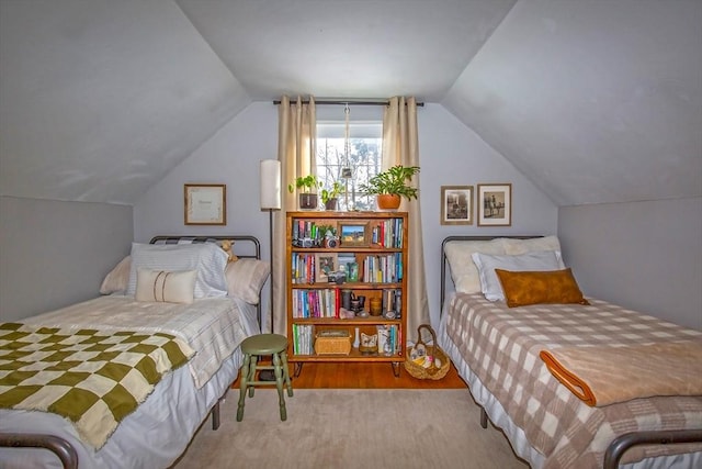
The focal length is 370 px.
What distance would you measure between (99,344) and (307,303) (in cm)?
159

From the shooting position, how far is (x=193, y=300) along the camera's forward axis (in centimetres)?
267

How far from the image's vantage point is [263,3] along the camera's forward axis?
1.93 metres

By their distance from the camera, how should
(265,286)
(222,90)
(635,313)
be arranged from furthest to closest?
(265,286), (222,90), (635,313)

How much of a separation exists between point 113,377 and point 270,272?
1802mm

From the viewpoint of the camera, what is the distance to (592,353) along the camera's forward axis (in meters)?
1.65

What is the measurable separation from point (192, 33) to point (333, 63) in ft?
3.16

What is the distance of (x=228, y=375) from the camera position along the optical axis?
99.7 inches

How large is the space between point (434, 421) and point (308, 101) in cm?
284

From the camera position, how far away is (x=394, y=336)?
3129 mm

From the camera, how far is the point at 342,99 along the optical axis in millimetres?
3455

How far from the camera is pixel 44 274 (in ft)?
8.18

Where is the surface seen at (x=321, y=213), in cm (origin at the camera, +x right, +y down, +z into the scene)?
(-24, -17, 300)

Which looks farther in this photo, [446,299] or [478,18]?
[446,299]

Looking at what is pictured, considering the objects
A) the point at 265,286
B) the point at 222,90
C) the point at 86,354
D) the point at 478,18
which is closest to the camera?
the point at 86,354

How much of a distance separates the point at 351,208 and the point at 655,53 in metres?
2.33

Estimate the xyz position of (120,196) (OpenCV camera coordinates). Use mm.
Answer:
(-2026, -337, 3211)

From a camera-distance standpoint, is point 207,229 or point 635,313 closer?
point 635,313

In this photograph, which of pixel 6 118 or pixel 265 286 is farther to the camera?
pixel 265 286

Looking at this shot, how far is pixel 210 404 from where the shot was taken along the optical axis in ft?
7.08

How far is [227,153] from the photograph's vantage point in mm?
3527

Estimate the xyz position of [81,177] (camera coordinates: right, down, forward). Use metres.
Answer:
(-1.89, -0.40, 2.56)

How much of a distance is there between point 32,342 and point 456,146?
3459 millimetres
